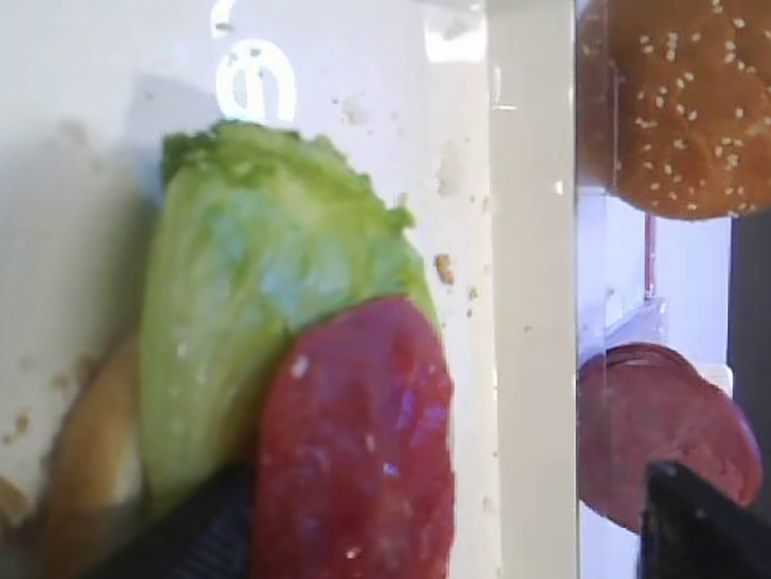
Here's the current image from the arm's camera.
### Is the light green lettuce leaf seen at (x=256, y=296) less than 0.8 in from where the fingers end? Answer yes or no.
No.

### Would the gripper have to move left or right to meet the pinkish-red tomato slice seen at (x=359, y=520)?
Left.

